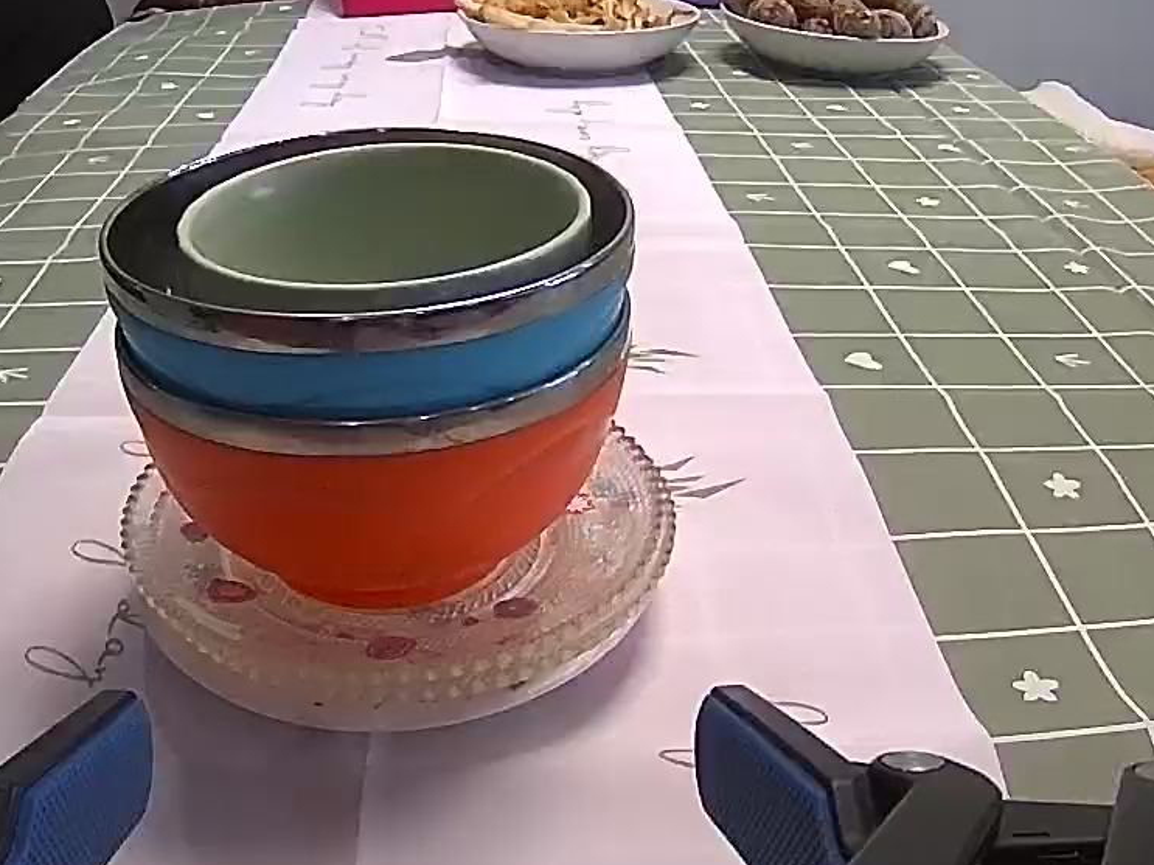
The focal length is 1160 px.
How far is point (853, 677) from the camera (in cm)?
28.3
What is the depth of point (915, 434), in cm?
38.2
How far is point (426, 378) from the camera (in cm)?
23.4
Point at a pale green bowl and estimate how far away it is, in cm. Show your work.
Position in the image: (437, 219)
Edges: (176, 237), (587, 215)
Apparent size = sqrt((587 - 176)^2 + (237 - 215)^2) = 412 px
True size: about 9.6 cm
Depth = focal length * true size / apparent size = 1160 * 9.6 / 412 = 27.0 cm
